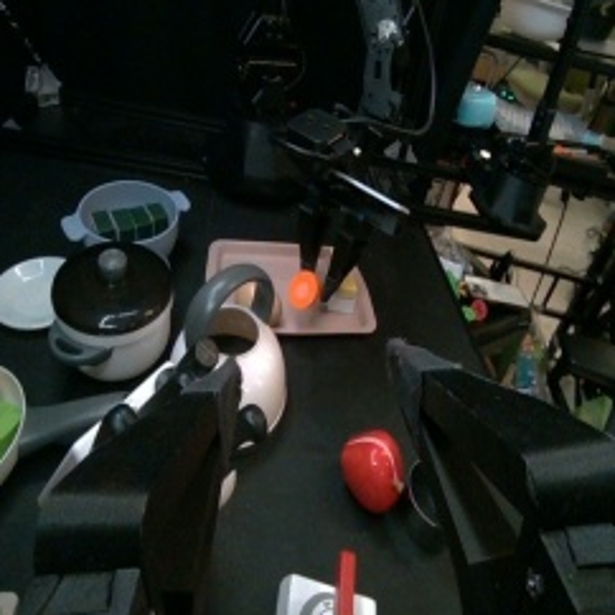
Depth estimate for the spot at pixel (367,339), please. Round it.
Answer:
53 cm.
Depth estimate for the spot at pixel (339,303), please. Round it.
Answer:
54 cm.
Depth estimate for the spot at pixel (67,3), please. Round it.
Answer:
68 cm.
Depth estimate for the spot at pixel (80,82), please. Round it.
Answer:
75 cm.
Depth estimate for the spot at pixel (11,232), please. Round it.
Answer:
52 cm.
